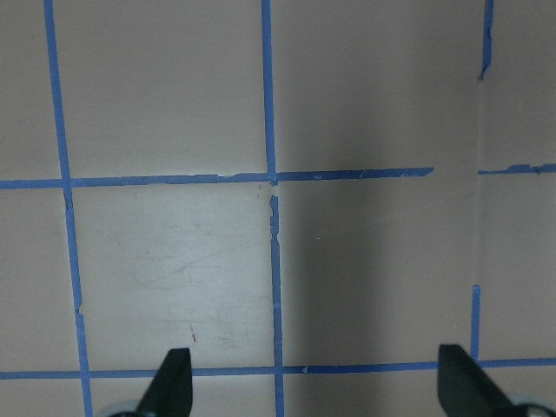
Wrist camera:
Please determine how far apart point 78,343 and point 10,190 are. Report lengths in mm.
about 201 millimetres
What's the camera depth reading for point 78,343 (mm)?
about 496 millimetres
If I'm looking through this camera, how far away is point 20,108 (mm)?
about 458 millimetres
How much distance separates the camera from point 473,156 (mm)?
about 463 millimetres
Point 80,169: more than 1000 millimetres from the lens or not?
no
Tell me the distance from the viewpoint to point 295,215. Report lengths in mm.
about 473 millimetres
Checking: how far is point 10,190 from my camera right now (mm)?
about 471 millimetres
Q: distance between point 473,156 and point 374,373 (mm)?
about 286 millimetres
